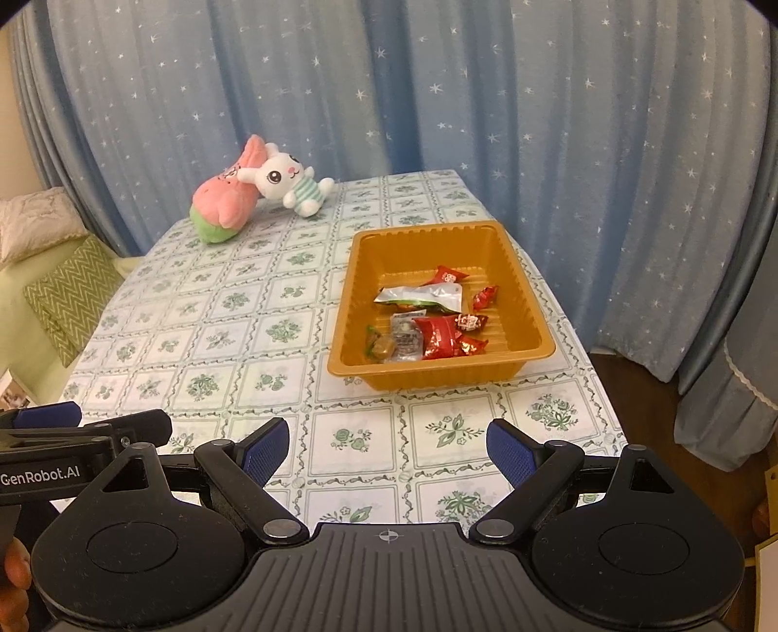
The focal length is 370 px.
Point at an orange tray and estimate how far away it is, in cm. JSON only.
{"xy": [387, 257], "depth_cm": 52.9}
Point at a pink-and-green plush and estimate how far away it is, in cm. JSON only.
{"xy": [222, 202], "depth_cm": 63.9}
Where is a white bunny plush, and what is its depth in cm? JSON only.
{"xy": [282, 178], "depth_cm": 66.8}
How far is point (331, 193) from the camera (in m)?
0.82
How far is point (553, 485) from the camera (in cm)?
7.0
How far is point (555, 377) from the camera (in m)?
0.37
